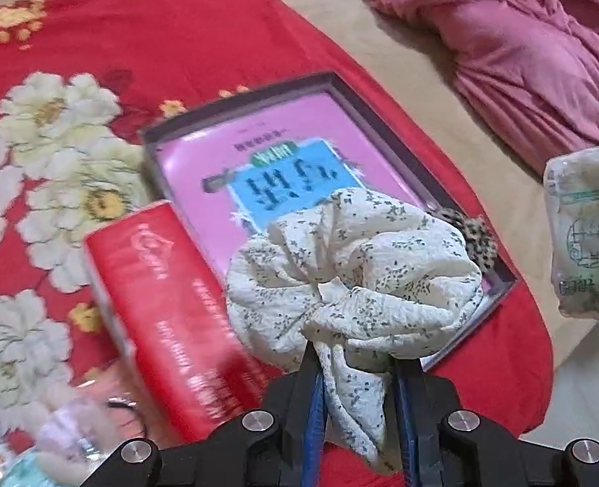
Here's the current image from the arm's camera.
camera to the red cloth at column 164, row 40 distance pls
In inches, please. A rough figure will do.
I'd say 18 inches.
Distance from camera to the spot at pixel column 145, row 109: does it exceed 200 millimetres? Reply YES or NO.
YES
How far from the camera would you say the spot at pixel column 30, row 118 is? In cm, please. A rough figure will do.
Looks like 36 centimetres.
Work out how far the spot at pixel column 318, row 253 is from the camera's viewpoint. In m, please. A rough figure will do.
About 0.12 metres.
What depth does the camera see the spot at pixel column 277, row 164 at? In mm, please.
Roughly 384 millimetres.
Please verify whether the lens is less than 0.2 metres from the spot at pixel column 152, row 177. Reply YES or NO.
NO
